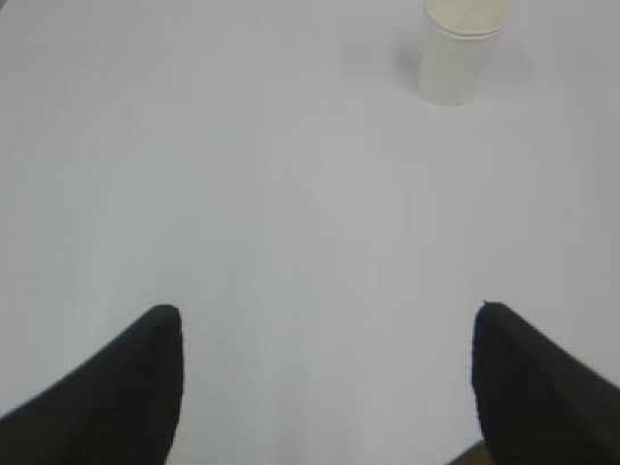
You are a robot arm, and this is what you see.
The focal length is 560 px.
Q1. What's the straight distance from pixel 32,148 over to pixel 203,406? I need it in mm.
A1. approximately 263 millimeters

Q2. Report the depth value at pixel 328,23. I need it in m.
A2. approximately 0.570 meters

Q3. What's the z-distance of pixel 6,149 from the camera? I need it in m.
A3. approximately 0.459 meters

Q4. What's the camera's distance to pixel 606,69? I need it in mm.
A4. approximately 537 millimeters

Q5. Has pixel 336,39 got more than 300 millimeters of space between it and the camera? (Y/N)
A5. Y

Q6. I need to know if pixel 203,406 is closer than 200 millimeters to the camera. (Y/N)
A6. N

